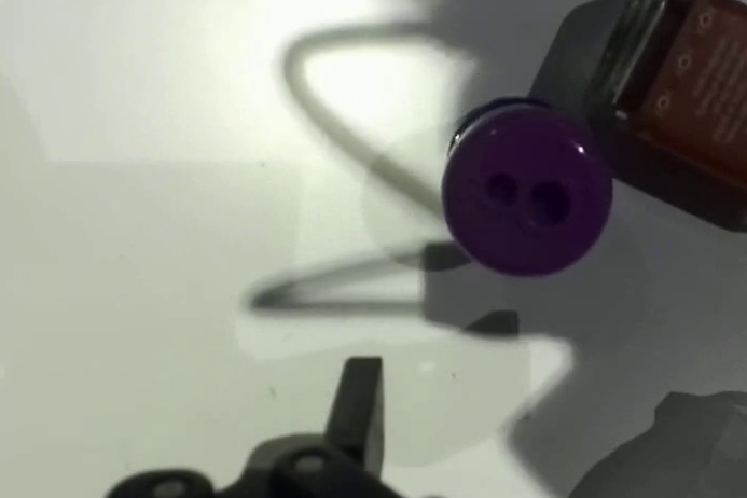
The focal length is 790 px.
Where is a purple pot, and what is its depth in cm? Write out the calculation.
Pixel: (527, 189)
Edges: (490, 269), (560, 113)
Apparent size = √((560 - 490)² + (269 - 113)²) = 171 px
Real size ≈ 4.5 cm
Depth = focal length × real size / apparent size = 790 × 4.5 / 171 = 20.8 cm
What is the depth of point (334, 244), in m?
0.271
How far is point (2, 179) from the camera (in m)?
0.268
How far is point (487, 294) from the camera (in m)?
0.274
